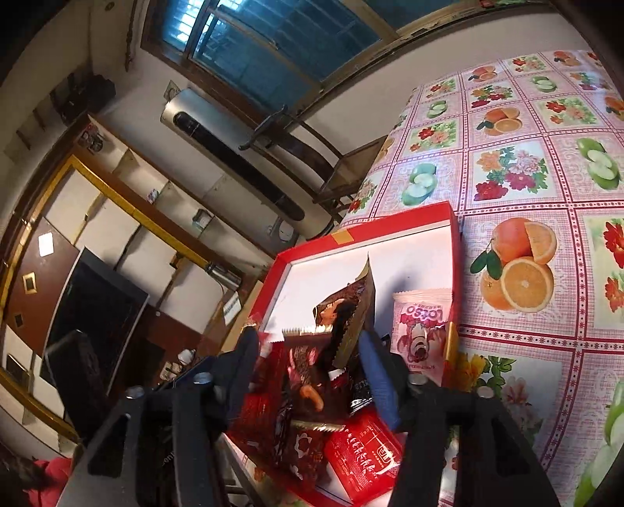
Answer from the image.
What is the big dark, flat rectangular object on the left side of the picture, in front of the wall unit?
A television.
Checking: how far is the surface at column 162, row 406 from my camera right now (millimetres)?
63 mm
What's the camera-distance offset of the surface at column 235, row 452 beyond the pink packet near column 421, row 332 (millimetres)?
82 mm
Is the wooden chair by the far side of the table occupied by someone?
No, it's empty.
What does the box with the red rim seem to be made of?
It seems to be made of cardboard.
